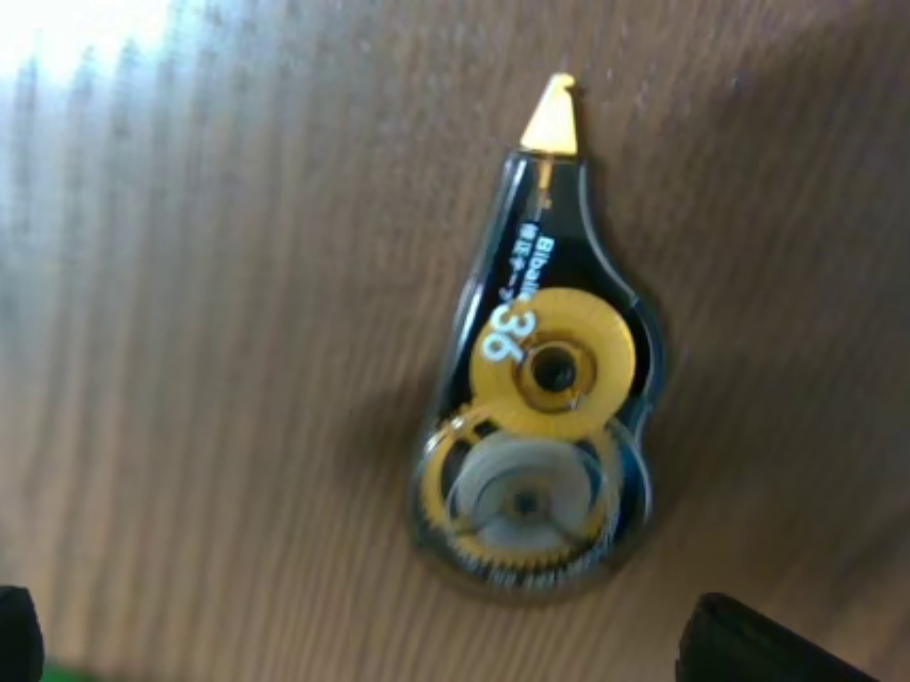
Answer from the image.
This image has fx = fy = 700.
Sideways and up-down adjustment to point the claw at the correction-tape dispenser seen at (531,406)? Needs 3 cm right and 1 cm up to point at the correction-tape dispenser seen at (531,406).
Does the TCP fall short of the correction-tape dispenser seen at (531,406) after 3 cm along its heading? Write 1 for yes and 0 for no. 1
